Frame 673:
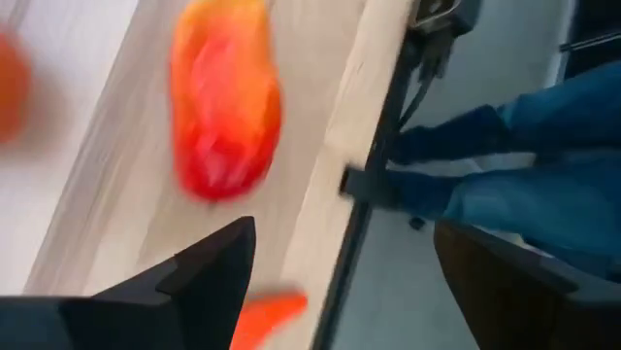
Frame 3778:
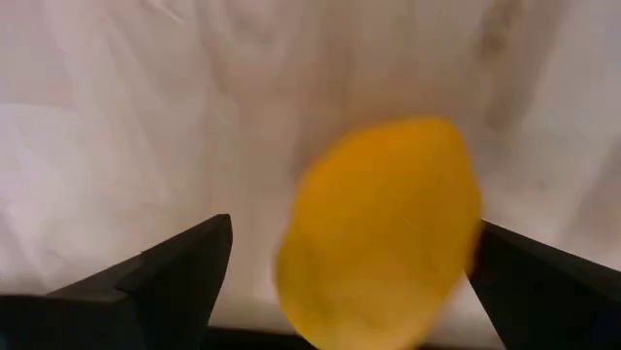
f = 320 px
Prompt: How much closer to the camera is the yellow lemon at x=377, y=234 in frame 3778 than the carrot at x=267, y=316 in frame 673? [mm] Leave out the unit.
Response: 121

